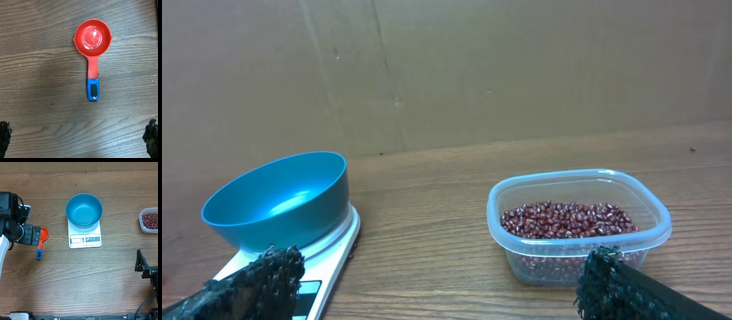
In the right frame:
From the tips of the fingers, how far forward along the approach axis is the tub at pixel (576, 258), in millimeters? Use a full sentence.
Counting only the direction the gripper points, the tub at pixel (576, 258) is ahead of the jaw tips by 112 mm.

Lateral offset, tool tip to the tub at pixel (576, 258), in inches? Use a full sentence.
Centering the tool tip on the tub at pixel (576, 258) calls for a sideways translation of 4.3 in to the right.

